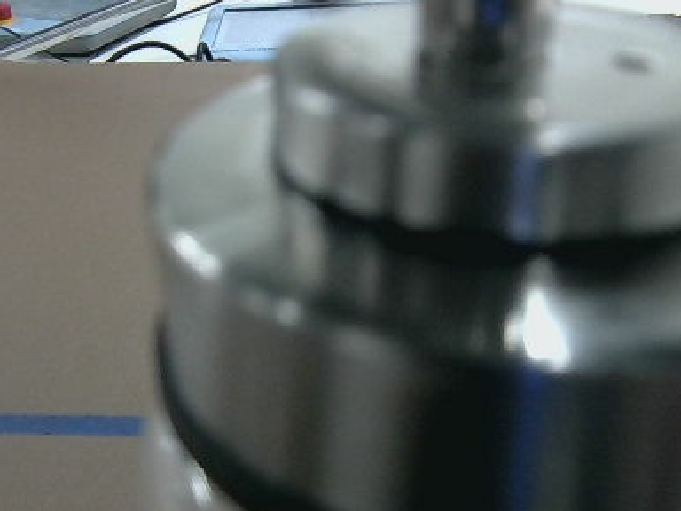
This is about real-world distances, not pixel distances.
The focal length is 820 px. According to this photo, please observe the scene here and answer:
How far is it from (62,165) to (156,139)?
2.33 inches

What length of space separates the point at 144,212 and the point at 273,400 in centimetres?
19.1

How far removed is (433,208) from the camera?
314 millimetres

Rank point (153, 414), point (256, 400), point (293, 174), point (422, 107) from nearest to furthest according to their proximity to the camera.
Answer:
point (256, 400), point (153, 414), point (422, 107), point (293, 174)

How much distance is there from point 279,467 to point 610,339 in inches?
4.63

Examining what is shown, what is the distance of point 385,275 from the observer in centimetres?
28.0

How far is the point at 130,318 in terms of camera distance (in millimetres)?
339

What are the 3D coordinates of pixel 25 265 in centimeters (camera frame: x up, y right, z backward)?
(-0.5, -14.4, -37.9)

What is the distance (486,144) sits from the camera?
0.31 m

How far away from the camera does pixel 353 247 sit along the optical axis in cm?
29.9

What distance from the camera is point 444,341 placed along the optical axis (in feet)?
0.82

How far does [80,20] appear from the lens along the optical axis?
0.92 meters

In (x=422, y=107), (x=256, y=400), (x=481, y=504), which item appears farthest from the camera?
(x=422, y=107)

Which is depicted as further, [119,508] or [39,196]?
[39,196]

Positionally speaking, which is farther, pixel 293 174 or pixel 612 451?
pixel 293 174

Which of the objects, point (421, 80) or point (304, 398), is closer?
point (304, 398)

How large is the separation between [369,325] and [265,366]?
37mm

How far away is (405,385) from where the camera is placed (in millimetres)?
244

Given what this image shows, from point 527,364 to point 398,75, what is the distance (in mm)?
153

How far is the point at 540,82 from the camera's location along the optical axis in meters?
0.36

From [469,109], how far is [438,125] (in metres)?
0.02

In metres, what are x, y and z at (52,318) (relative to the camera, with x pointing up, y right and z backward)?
(-0.026, -0.119, -0.340)

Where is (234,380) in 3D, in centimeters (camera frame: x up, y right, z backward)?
(-4.1, -3.5, -27.0)
